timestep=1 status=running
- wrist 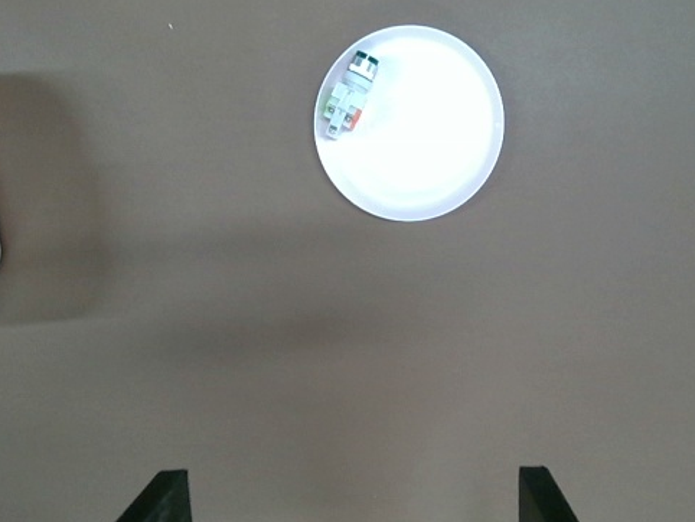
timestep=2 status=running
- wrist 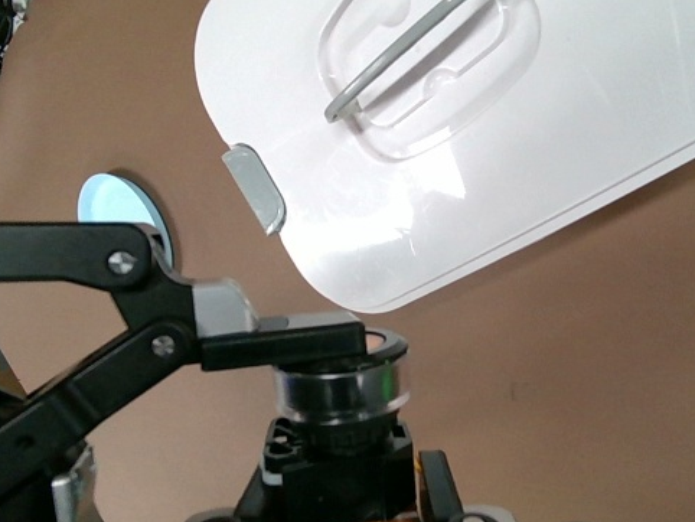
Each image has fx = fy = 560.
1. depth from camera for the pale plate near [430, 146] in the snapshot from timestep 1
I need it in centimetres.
56 cm
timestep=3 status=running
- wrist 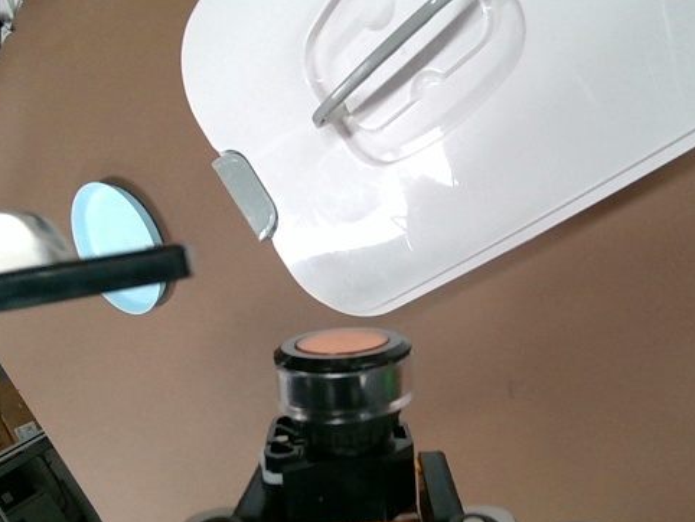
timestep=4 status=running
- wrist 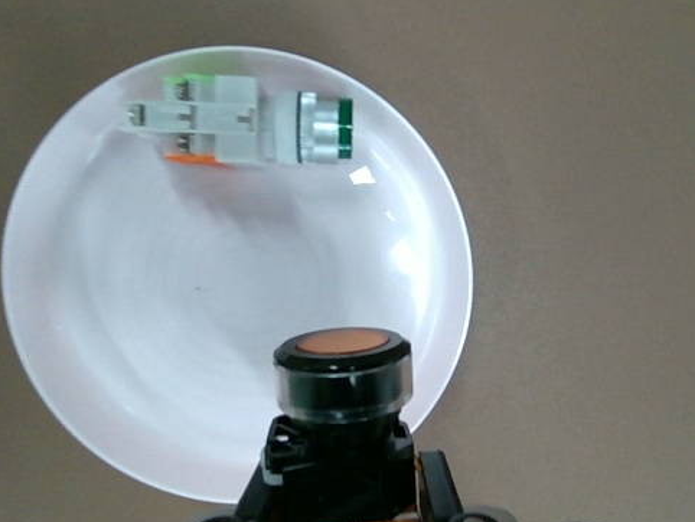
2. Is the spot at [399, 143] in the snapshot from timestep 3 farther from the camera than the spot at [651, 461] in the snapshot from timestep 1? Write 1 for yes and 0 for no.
0
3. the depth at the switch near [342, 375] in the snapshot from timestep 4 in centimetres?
13 cm
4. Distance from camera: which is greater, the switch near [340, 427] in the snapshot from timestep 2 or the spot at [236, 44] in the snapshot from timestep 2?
the spot at [236, 44] in the snapshot from timestep 2
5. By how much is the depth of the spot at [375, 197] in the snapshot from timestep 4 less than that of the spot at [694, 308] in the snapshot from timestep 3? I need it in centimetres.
15 cm
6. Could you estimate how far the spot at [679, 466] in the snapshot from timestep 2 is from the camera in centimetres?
43 cm
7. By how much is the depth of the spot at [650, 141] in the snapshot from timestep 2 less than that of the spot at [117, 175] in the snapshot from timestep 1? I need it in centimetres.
36 cm
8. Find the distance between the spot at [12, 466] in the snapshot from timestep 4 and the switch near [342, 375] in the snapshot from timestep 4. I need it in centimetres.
21 cm
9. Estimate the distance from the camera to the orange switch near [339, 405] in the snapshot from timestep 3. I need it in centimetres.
13 cm
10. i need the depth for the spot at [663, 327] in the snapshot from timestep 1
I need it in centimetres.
57 cm
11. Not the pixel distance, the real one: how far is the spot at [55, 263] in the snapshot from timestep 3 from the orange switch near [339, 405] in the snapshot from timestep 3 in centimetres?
14 cm
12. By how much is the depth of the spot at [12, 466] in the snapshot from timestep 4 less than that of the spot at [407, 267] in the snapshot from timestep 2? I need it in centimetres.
9 cm
